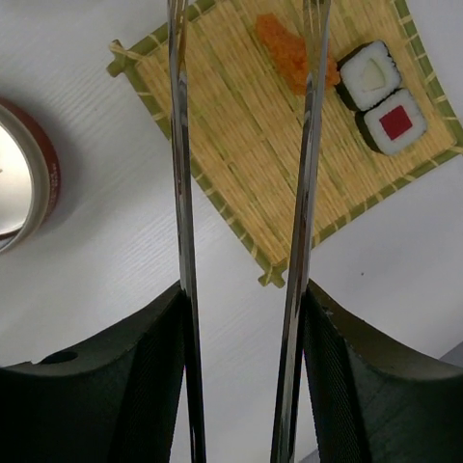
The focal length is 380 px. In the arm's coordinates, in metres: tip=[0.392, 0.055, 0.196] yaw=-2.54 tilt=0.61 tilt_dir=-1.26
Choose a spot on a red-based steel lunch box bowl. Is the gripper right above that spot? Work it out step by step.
Red-based steel lunch box bowl: at (3, 195)
Where the gripper would land: (202, 198)
Gap right in the picture ≈ -0.150 m
Gap up in the picture ≈ 0.008 m
Picture right, in the arm's axes = (cos(yaw), sin(yaw)) = (cos(-2.54), sin(-2.54)) = (-0.824, -0.566)
Picture up, in the arm's axes = (-sin(yaw), cos(yaw)) = (0.566, -0.824)
Move = gap right × picture right + gap up × picture up = -0.150 × (-0.824, -0.566) + 0.008 × (0.566, -0.824) = (0.128, 0.078) m
Target = tip + move = (0.392, 0.055) + (0.128, 0.078) = (0.520, 0.133) m
Distance to move = √(0.128² + 0.078²) = 0.150 m
Lined up (within 0.02 m)? 0.150 ≥ 0.02, so no
